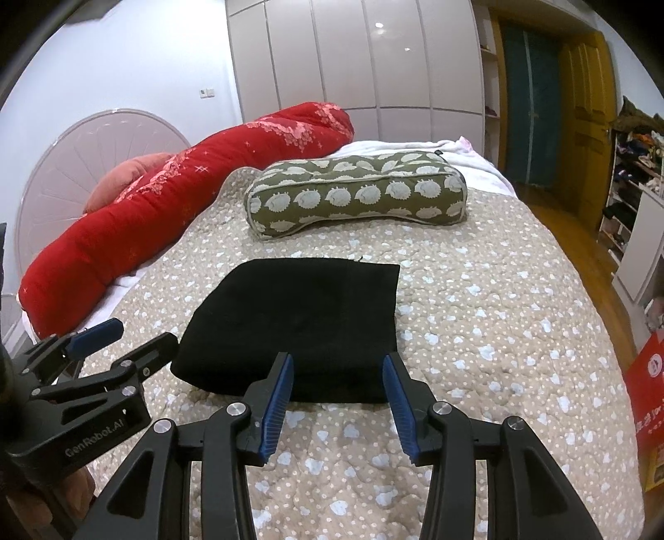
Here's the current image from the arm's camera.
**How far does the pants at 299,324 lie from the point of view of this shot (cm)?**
Approx. 22.3 cm.

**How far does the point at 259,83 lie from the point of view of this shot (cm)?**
Approx. 164.3 cm.

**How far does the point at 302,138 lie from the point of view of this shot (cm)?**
Approx. 82.5 cm.

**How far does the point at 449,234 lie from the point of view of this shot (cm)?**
Approx. 39.1 cm.

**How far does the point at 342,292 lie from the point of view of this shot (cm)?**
Approx. 23.8 cm.

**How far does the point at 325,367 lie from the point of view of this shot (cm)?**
Approx. 18.9 cm.

